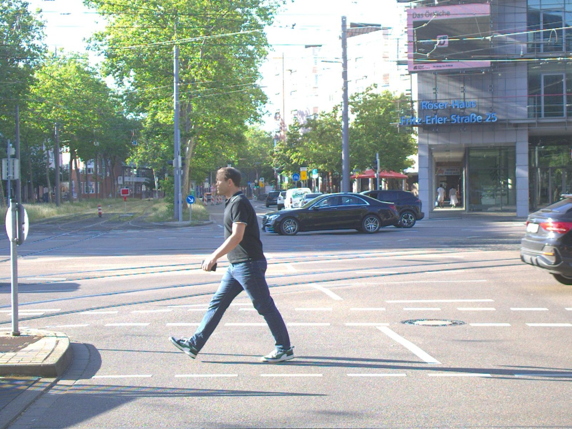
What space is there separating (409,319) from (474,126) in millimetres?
49741

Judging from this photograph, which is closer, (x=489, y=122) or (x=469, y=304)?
(x=469, y=304)

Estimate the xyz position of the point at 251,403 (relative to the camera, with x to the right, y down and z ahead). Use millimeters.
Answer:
(-255, 1366, 8940)

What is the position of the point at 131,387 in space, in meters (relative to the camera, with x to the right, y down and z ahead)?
(-1.23, 1.37, 9.77)

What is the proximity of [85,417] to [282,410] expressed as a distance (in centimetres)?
139

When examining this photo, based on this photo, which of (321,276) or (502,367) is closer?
(502,367)

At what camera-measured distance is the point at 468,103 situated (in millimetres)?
62376

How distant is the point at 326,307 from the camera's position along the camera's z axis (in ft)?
54.2

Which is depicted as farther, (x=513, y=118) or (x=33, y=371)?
(x=513, y=118)

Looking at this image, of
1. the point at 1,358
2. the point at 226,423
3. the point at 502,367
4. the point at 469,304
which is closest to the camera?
the point at 226,423

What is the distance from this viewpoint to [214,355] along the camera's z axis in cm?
1109

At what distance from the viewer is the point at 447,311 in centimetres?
1583

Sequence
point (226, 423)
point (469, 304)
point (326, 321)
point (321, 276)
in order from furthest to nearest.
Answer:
point (321, 276), point (469, 304), point (326, 321), point (226, 423)

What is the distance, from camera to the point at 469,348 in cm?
1230

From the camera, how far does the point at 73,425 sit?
8131mm

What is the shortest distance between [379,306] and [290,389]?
7144 mm

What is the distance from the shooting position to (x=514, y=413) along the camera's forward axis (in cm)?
853

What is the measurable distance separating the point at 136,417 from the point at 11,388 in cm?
157

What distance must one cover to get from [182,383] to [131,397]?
717 millimetres

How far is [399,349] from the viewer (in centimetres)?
1200

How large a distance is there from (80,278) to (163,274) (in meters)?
1.59

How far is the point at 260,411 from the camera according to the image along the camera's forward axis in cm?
861

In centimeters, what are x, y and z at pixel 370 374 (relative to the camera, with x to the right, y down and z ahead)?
(72, 135, 1046)
